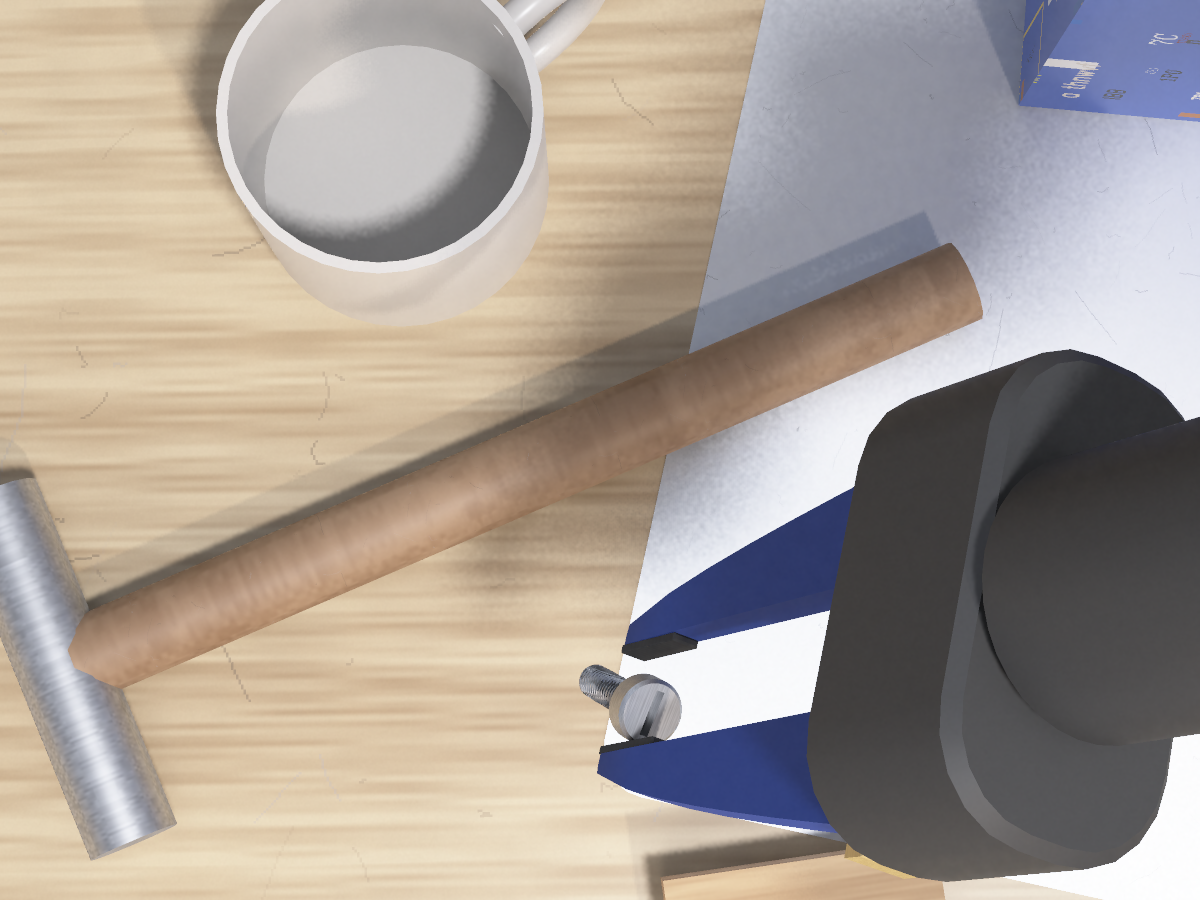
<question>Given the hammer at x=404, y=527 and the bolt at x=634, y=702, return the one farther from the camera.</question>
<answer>The hammer.</answer>
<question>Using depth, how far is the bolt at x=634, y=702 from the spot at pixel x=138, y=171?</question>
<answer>31.1 centimeters.</answer>
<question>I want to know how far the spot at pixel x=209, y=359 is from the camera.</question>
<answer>81.7 centimeters.</answer>
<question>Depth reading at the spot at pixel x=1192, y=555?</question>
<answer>41.0 centimeters.</answer>
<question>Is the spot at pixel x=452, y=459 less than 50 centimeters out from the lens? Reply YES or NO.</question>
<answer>NO.</answer>
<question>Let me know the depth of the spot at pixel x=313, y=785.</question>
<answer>80.2 centimeters.</answer>
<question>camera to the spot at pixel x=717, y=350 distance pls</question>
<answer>79.6 centimeters.</answer>
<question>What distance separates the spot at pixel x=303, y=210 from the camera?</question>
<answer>81.9 centimeters.</answer>
